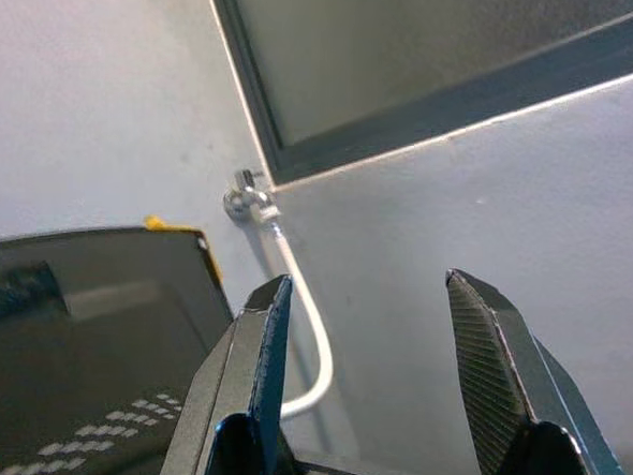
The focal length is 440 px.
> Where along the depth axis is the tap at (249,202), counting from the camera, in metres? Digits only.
0.749
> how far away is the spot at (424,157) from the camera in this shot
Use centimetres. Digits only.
63.6
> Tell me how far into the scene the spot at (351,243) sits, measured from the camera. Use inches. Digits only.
28.9
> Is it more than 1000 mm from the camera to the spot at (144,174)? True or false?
false
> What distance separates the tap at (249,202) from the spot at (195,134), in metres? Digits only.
0.143
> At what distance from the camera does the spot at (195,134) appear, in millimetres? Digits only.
722
